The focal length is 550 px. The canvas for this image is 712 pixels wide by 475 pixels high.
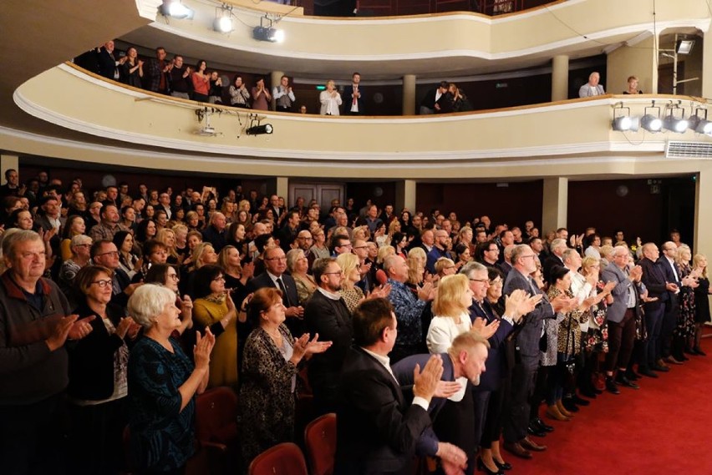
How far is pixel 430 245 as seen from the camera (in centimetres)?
661

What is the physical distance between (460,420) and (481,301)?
105cm

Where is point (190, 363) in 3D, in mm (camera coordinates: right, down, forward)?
(-735, 559, 2420)

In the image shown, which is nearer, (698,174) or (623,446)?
(623,446)

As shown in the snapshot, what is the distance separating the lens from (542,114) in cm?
988

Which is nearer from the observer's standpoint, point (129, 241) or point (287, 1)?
point (129, 241)

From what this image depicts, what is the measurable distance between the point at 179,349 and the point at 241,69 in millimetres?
11525

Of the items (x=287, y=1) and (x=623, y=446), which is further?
(x=287, y=1)

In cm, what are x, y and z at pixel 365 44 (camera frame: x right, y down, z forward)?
(21, -420, 1189)

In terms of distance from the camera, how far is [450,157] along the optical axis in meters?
11.0

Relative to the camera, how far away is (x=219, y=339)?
3.26 meters

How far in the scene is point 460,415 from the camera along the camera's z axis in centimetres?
278

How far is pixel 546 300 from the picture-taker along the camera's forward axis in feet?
13.0

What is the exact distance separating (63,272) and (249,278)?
133 cm

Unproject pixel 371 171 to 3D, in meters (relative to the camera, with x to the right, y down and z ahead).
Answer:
(0.34, -1.47, 12.16)

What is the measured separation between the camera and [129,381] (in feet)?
7.33

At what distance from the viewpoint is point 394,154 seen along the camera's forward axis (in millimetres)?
11461

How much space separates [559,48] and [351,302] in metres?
9.09

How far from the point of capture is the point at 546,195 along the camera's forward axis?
36.0 feet

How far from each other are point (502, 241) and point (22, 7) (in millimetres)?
5880

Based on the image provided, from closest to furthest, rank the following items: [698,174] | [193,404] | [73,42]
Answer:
[193,404], [73,42], [698,174]

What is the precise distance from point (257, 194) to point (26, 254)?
1031 centimetres

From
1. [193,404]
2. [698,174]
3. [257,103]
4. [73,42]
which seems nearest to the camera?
[193,404]
